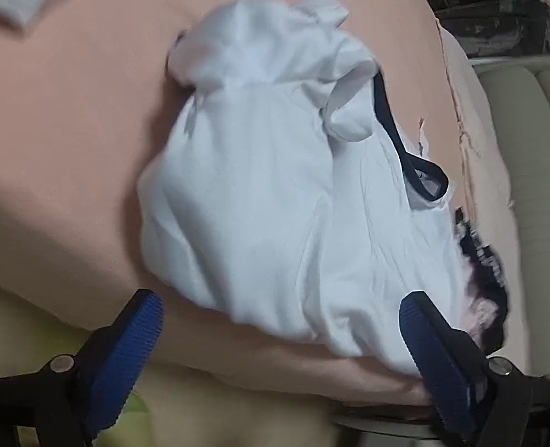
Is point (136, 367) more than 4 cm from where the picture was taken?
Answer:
yes
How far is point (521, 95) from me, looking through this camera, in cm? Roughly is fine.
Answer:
127 cm
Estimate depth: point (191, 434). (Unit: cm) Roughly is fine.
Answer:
58 cm
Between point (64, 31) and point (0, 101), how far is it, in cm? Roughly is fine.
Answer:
4 cm
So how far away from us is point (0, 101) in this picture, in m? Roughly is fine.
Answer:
0.08 m
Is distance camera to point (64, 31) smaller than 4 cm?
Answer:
no
